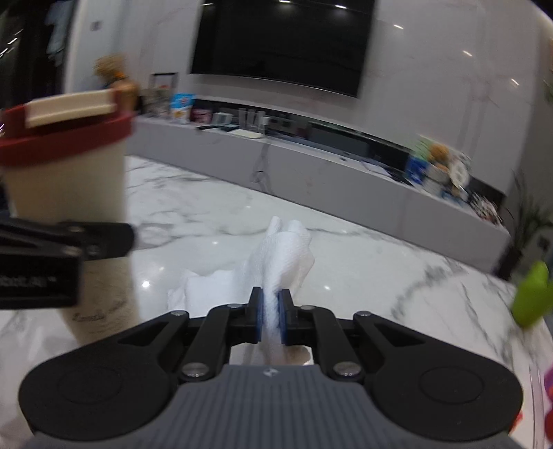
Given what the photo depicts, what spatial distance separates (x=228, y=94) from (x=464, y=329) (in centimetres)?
189.2

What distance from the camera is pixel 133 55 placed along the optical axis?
1.694 metres

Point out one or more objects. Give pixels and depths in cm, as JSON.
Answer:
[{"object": "marble table", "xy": [363, 263], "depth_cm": 31.7}, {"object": "white paper towel", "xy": [280, 256], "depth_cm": 14.9}]

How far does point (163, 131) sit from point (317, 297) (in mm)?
1818

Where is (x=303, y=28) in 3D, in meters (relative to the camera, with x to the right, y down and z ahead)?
(0.188, -1.244, 1.197)

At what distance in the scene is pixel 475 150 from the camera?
4.031ft

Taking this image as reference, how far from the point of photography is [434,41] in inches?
39.58

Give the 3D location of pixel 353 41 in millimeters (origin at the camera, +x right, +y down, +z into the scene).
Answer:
(471, -1115, 1146)

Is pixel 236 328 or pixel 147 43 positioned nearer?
pixel 236 328

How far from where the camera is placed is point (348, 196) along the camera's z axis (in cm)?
141.4

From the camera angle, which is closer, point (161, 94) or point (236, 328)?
point (236, 328)

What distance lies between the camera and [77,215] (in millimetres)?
113

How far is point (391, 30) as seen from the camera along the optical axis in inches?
42.54

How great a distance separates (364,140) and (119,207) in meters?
1.502

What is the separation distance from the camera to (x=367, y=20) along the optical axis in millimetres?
1041

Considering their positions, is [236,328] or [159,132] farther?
[159,132]

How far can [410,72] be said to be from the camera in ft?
3.882

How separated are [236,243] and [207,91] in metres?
1.796
